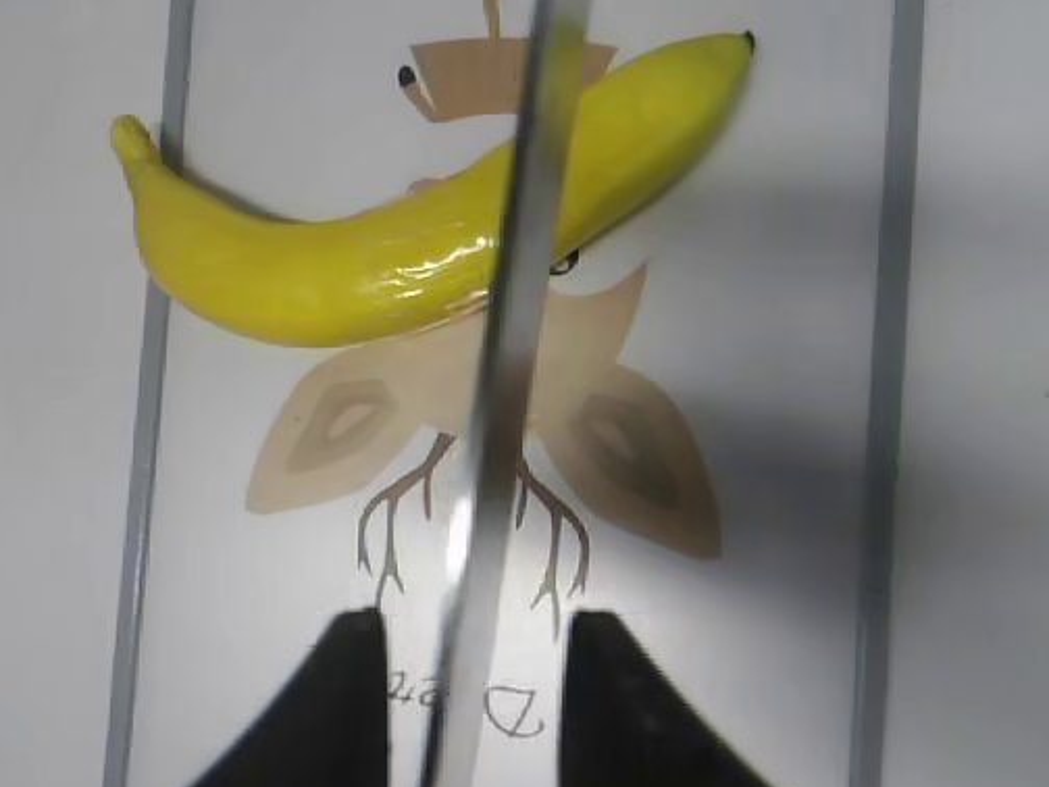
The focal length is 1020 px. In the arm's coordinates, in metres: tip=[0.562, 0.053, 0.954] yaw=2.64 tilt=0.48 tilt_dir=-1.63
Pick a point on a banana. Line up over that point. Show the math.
Banana: at (348, 269)
Spot straight below the gripper: (600, 576)
Gap right in the image ≈ -0.064 m
Gap up in the image ≈ 0.083 m
Image right, in the arm's axes = (cos(yaw), sin(yaw)) = (cos(2.64), sin(2.64)) = (-0.877, 0.481)
Image up, in the arm's axes = (-sin(yaw), cos(yaw)) = (-0.481, -0.877)
Move = gap right × image right + gap up × image up = -0.064 × (-0.877, 0.481) + 0.083 × (-0.481, -0.877) = (0.016, -0.104) m
New position = tip + move = (0.562, 0.053) + (0.016, -0.104) = (0.578, -0.051) m
Distance to move = √(0.016² + (-0.104)²) = 0.105 m
Already lined up (within 0.02 m)? 0.105 ≥ 0.02, so no
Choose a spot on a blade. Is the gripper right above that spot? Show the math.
Blade: at (502, 365)
Spot straight below the gripper: (600, 576)
Gap right in the image ≈ -0.028 m
Gap up in the image ≈ 0.061 m
Image right, in the arm's axes = (cos(yaw), sin(yaw)) = (cos(2.64), sin(2.64)) = (-0.877, 0.481)
Image up, in the arm's axes = (-sin(yaw), cos(yaw)) = (-0.481, -0.877)
Move = gap right × image right + gap up × image up = -0.028 × (-0.877, 0.481) + 0.061 × (-0.481, -0.877) = (-0.005, -0.067) m
New position = tip + move = (0.562, 0.053) + (-0.005, -0.067) = (0.557, -0.014) m
Distance to move = √((-0.005)² + (-0.067)²) = 0.067 m
Lined up (within 0.02 m)? 0.067 ≥ 0.02, so no
